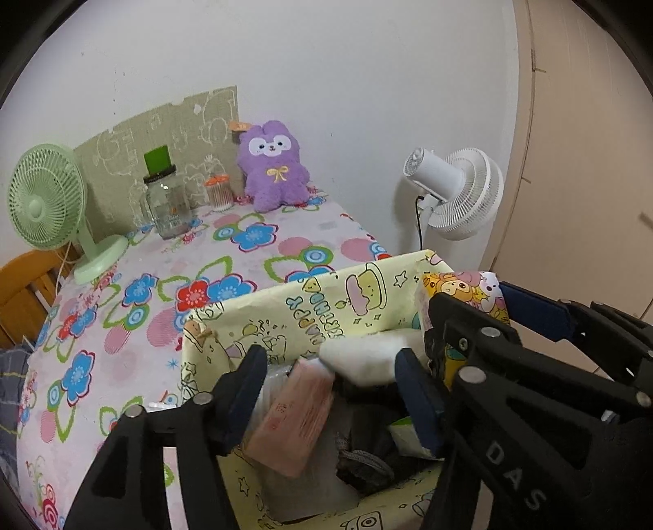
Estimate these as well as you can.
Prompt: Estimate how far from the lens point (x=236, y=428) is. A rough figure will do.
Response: The distance between the lens and point (x=236, y=428) is 7 centimetres.

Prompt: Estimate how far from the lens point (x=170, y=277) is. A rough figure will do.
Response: The distance between the lens and point (x=170, y=277) is 34 centimetres.

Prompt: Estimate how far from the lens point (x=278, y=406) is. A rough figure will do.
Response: The distance between the lens and point (x=278, y=406) is 15 centimetres.

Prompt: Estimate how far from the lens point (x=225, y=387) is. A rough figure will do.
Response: The distance between the lens and point (x=225, y=387) is 8 centimetres.

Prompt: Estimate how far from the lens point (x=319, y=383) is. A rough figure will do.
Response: The distance between the lens and point (x=319, y=383) is 17 centimetres.

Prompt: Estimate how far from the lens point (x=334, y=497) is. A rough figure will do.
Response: The distance between the lens and point (x=334, y=497) is 13 centimetres.

